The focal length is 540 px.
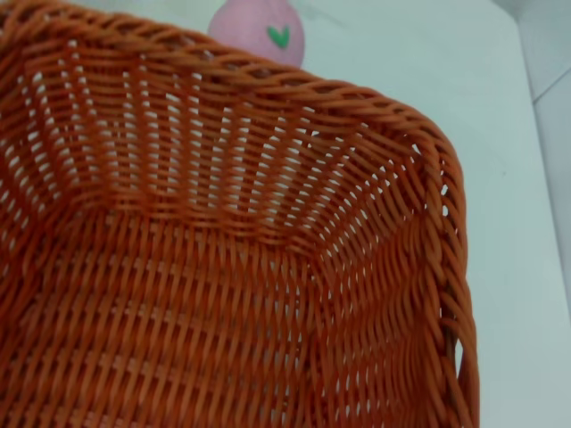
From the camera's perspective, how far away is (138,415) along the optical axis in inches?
9.89

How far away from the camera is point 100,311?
0.273 meters

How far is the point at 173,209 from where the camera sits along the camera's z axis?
0.312 metres

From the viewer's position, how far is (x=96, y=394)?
250mm
